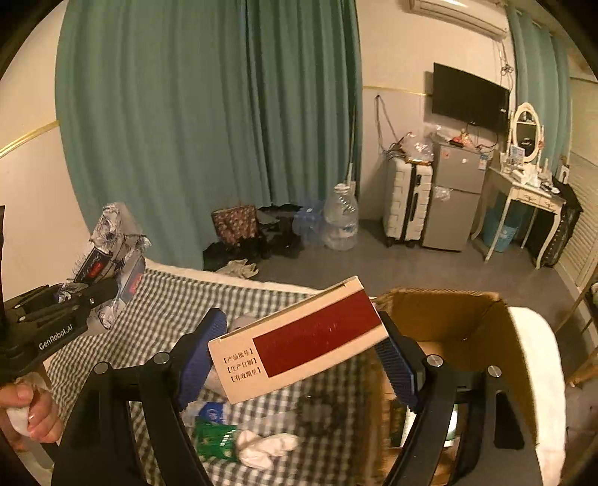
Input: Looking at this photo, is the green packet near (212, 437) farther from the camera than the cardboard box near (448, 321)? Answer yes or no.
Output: No.
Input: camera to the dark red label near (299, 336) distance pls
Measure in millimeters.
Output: 87 millimeters.
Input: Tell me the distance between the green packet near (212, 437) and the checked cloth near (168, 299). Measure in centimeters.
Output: 35.2 centimeters.
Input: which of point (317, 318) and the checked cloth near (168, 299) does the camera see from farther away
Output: The checked cloth near (168, 299).
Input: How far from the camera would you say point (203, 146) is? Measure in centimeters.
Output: 130.8 centimeters.
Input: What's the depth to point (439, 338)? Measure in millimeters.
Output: 347 millimeters.
